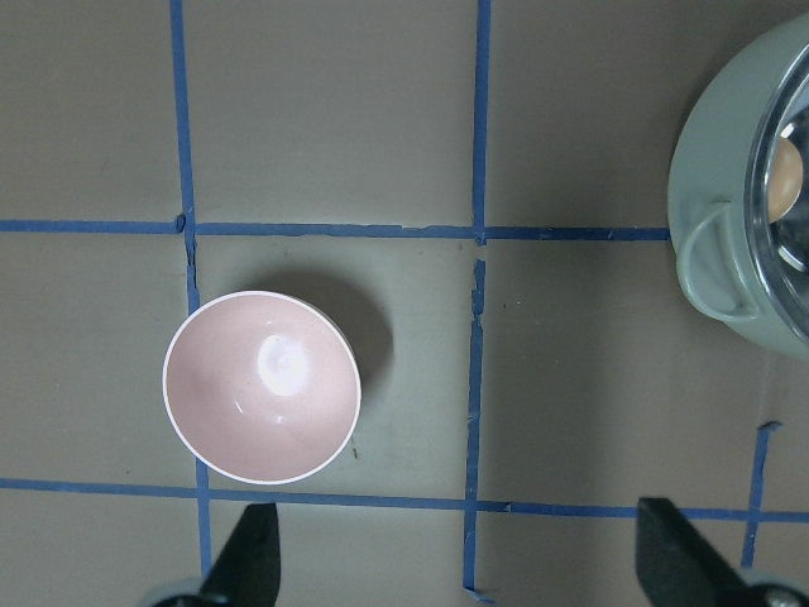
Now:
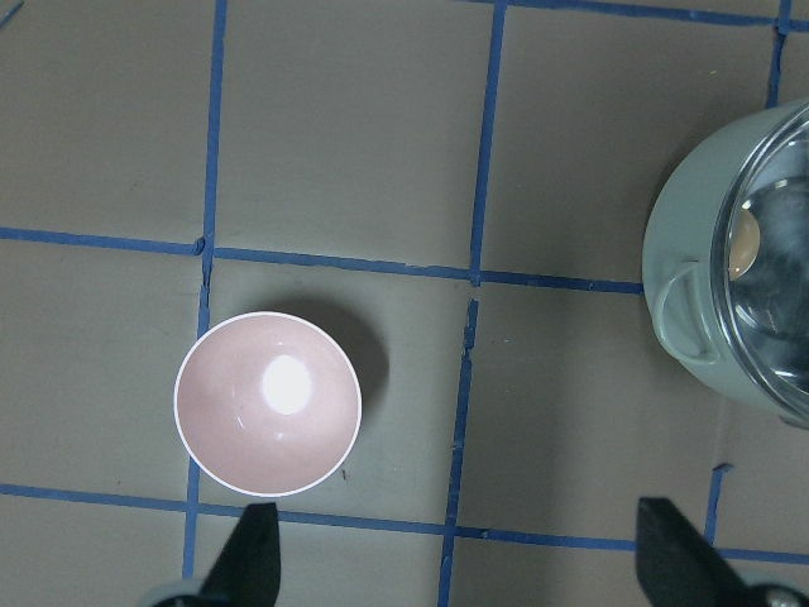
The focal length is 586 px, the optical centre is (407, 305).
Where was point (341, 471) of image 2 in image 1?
[352, 449]
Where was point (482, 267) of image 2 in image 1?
[486, 223]
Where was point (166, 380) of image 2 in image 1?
[162, 366]
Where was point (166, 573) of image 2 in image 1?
[184, 559]
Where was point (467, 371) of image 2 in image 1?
[477, 338]
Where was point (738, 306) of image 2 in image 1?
[782, 248]
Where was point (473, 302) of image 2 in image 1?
[479, 263]
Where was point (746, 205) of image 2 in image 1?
[787, 130]
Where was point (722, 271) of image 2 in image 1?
[760, 210]
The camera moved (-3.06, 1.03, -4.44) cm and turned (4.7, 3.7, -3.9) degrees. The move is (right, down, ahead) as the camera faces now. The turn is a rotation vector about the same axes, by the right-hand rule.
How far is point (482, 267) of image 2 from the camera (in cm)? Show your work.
Same point in image 1: (486, 223)
Lens distortion: small
With the camera's turn undone = (486, 223) rotated by (-4.7, -3.7, 3.9) degrees = (451, 276)
Disparity in x = 451 - 482 = -31 px
Pixels from centre = 451 - 407 = 44 px
Depth = (focal length * move right - pixels from centre * move ahead) / disparity = (586 * (-3.06) - 44 * (-4.44)) / (-31) = (-1793.16 - (-195.36)) / (-31) = -1597.8 / (-31) = 51.5 cm
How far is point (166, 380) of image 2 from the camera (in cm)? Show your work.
Same point in image 1: (162, 366)
Lens distortion: small
With the camera's turn undone = (162, 366) rotated by (-4.7, -3.7, 3.9) degrees = (108, 399)
Disparity in x = 108 - 166 = -58 px
Pixels from centre = 108 - 407 = -299 px
Depth = (focal length * move right - pixels from centre * move ahead) / disparity = (586 * (-3.06) - (-299) * (-4.44)) / (-58) = (-1793.16 - 1327.56) / (-58) = -3120.72 / (-58) = 53.8 cm
